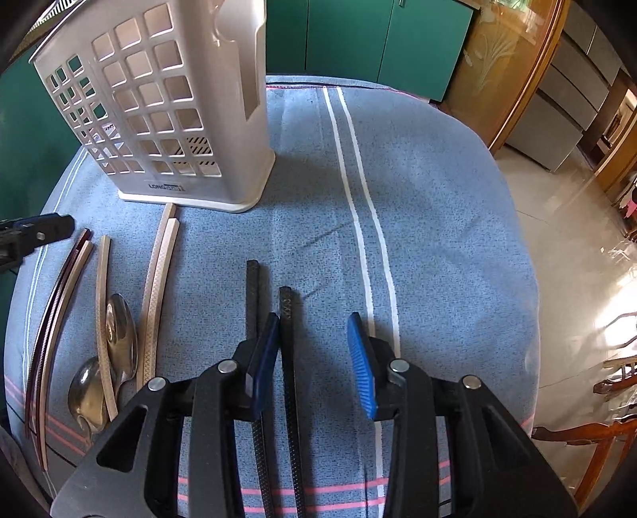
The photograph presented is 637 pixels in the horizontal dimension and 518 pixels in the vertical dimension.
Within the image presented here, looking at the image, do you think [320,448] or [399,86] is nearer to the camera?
[320,448]

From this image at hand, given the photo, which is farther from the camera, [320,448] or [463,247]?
[463,247]

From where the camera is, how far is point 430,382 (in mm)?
66

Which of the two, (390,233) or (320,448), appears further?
(390,233)

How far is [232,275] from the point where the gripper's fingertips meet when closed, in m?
0.056

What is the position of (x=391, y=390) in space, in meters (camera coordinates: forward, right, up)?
(0.069, 0.025, -0.043)

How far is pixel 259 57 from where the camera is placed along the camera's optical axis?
0.096 m

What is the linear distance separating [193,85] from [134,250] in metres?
0.120

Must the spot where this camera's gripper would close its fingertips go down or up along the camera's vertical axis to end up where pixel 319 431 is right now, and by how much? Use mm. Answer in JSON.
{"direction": "down", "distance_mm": 51}

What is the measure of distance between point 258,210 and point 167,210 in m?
0.066

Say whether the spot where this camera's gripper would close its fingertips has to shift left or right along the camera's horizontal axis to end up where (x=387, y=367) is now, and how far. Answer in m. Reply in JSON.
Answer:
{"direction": "right", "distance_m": 0.024}

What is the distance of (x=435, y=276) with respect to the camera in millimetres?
140

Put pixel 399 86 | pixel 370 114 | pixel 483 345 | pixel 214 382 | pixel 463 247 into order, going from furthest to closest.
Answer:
pixel 399 86 → pixel 370 114 → pixel 463 247 → pixel 483 345 → pixel 214 382

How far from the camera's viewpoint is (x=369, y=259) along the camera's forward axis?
0.142 m

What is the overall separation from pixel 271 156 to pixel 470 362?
19.4 centimetres

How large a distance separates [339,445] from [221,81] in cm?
17.6

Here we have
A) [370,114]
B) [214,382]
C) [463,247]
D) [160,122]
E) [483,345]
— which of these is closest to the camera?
[214,382]

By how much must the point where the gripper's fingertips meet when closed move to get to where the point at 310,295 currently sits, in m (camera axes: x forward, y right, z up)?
(0.003, -0.004, 0.016)

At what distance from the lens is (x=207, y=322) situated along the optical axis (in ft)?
0.402

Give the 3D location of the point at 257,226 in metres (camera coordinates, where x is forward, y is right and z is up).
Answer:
(0.148, -0.035, 0.020)

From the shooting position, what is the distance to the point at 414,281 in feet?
0.452

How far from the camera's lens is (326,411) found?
107 mm

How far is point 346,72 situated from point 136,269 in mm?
1471

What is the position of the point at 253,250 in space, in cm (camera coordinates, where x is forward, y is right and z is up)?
(14.2, -3.6, 0.5)

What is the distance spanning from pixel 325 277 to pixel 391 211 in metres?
0.065

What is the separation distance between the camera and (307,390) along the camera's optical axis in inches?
4.39

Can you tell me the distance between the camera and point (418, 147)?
181 millimetres
